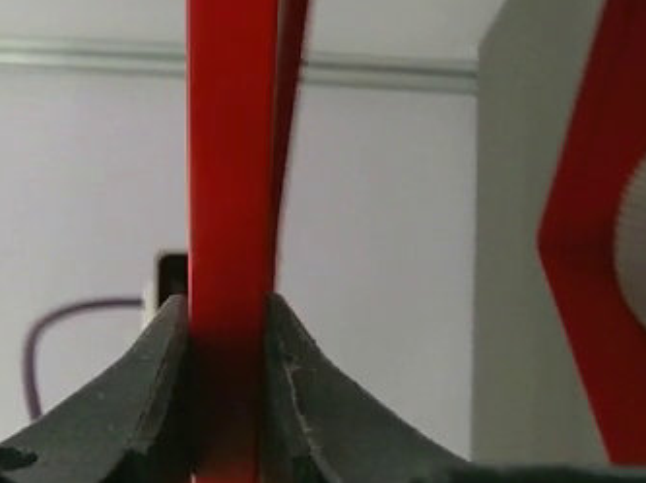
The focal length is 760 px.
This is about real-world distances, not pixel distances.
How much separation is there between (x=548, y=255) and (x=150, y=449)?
1.020ft

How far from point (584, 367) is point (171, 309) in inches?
8.76

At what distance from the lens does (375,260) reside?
83.3cm

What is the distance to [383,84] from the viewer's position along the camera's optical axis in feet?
2.813

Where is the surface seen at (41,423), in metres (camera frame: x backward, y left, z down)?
(-0.083, 0.031, 0.020)

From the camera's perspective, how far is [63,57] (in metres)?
0.833

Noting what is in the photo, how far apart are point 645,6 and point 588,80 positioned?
0.035 metres

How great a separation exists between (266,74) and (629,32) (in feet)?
0.832

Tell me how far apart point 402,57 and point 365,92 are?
5.6cm

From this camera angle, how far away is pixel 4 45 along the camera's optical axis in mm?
829

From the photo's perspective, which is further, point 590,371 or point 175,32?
point 175,32

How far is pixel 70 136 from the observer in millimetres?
836

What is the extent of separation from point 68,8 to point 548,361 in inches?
22.67

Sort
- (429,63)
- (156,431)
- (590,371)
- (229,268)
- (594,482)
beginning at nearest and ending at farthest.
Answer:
(594,482), (156,431), (229,268), (590,371), (429,63)

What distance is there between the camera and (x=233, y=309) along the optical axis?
4.44 inches

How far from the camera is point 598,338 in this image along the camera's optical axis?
322 mm

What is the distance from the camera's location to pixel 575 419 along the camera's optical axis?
1.584 feet

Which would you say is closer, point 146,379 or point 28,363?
point 146,379

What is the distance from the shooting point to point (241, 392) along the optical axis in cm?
11.9

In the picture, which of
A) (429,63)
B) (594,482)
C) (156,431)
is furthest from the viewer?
(429,63)

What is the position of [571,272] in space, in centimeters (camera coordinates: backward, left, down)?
(-35.5, -11.1, 1.4)

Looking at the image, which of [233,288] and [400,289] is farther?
[400,289]

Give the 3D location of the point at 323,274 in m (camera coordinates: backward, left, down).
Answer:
(-0.829, 0.002, 0.035)
